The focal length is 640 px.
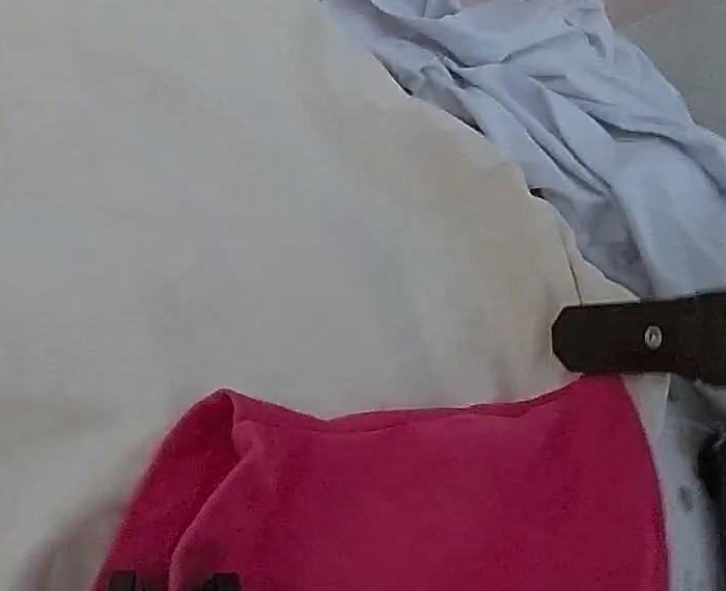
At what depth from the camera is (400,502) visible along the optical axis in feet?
0.452

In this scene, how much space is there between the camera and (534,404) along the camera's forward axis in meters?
0.178

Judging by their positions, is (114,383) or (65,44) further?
(65,44)

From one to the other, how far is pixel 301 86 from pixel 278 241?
0.069 m

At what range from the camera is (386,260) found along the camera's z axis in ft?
0.597

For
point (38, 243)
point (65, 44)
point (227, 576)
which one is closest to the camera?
point (227, 576)

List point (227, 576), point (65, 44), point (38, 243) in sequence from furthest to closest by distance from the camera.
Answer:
point (65, 44) → point (38, 243) → point (227, 576)

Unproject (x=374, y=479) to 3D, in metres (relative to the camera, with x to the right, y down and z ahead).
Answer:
(0.003, 0.040, 0.138)

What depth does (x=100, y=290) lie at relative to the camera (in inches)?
5.27

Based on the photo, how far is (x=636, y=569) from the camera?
0.514ft

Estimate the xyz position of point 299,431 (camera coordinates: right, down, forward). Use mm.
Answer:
(-13, 29, 133)

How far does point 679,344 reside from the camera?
13.9 cm

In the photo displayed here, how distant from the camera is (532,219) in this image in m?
0.224

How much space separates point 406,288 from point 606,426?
73mm

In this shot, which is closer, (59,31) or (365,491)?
(365,491)

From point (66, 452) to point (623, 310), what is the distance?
152 mm

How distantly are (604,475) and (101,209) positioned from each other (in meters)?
0.153

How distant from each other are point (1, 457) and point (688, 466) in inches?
9.41

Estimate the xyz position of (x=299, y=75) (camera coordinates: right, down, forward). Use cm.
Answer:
(-1.8, -7.6, 21.0)

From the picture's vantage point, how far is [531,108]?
10.35 inches

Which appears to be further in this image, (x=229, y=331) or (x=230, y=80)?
(x=230, y=80)

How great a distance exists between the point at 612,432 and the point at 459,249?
0.072 metres

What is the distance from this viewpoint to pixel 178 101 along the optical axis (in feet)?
0.587
